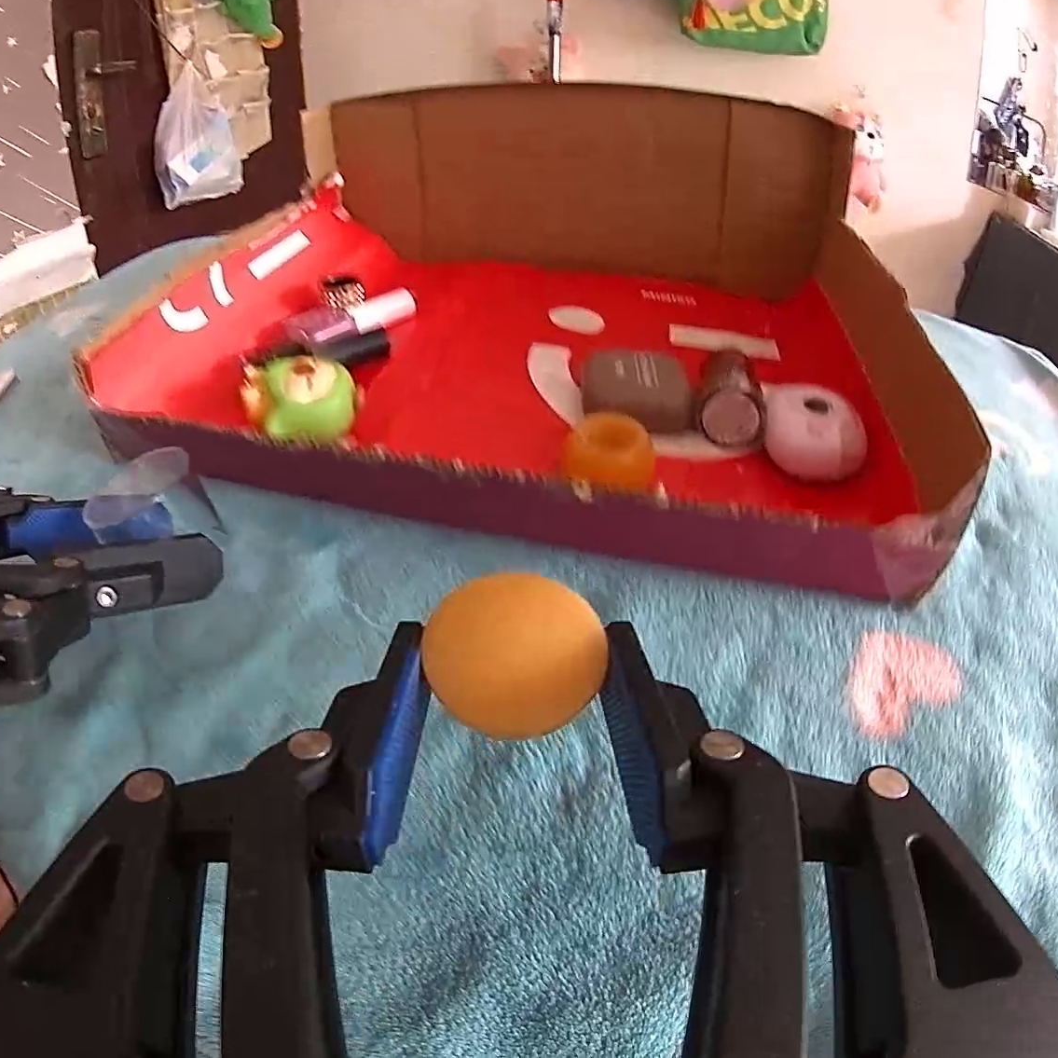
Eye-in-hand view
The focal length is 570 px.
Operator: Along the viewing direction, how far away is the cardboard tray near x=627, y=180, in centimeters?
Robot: 32.9 cm.
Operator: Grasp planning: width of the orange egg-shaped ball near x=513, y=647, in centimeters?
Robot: 3.6 cm.
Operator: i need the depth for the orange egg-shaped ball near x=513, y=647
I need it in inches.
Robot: 4.3 in.
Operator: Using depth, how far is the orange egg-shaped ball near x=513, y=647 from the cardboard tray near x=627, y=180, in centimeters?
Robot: 33.1 cm.
